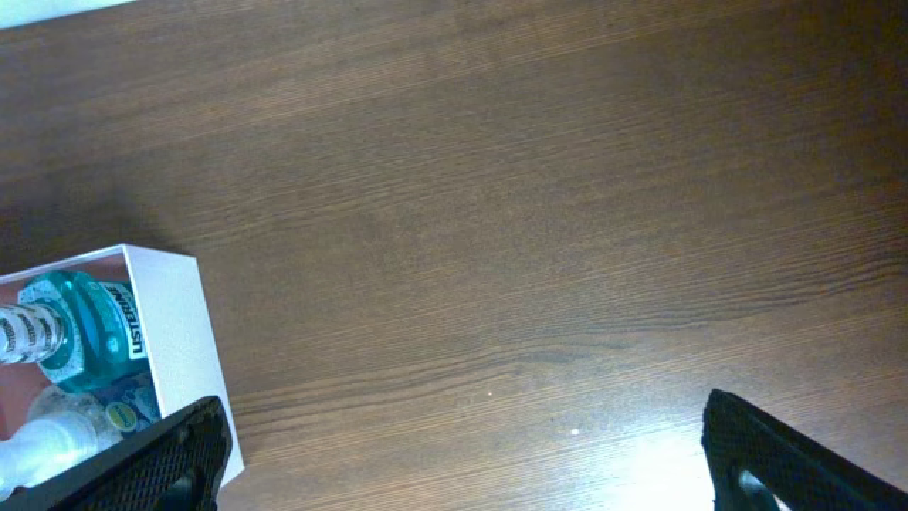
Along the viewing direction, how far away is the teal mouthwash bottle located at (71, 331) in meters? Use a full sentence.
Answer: The camera sees the teal mouthwash bottle located at (71, 331) at a depth of 0.277 m.
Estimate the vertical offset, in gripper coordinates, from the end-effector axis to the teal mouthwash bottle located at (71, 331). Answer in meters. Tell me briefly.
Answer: It's 0.087 m down in the gripper's frame.
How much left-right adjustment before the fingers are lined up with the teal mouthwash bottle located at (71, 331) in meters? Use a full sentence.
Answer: Seen from the wrist camera, the teal mouthwash bottle located at (71, 331) is offset from the fingertips by 0.231 m left.
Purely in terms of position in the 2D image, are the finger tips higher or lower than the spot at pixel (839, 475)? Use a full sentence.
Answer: In the 2D image, the finger tips appear higher than the spot at pixel (839, 475).
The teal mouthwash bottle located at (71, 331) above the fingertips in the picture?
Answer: Yes.
